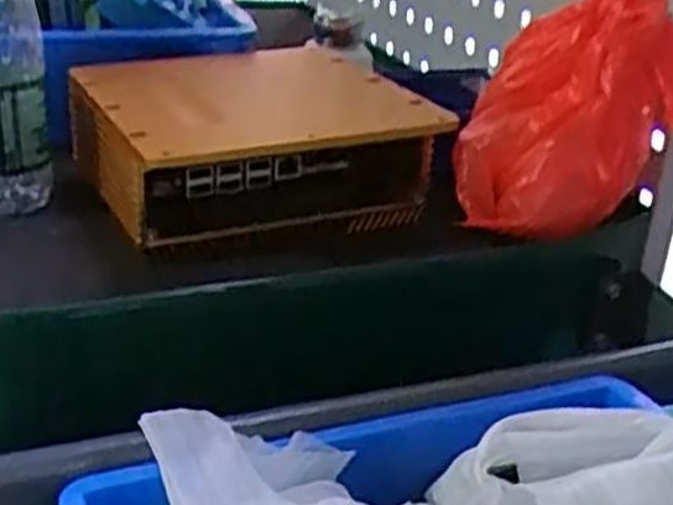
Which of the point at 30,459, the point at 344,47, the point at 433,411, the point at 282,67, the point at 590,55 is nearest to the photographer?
the point at 30,459

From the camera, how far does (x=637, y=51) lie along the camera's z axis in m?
0.486

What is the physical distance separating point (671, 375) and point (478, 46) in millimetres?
330

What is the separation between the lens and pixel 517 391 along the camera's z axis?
48.1cm

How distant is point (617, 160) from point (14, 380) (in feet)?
1.148

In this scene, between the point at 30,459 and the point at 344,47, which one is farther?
the point at 344,47

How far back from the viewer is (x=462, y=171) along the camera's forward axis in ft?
1.774

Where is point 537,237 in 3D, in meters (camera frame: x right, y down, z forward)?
(0.115, -0.009, 0.555)

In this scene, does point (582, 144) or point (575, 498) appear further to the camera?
point (582, 144)

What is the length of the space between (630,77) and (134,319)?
28.2 centimetres

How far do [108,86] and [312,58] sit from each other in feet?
0.448

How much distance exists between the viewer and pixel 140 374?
519 mm

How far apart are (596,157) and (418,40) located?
1.038 ft

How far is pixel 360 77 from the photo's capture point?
0.603 meters

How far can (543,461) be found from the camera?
398mm

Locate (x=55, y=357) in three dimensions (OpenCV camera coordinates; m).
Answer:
(-0.146, 0.054, 0.484)

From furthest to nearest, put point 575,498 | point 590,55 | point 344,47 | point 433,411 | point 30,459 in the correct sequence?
point 344,47
point 590,55
point 433,411
point 30,459
point 575,498

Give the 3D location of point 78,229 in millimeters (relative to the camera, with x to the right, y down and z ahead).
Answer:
(-156, -14, 569)

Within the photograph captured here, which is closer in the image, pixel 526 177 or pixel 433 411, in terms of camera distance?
pixel 433 411

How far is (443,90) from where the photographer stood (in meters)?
0.712

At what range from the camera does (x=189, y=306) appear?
0.485 meters

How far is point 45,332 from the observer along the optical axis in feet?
1.519

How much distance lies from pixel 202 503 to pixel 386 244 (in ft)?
0.828
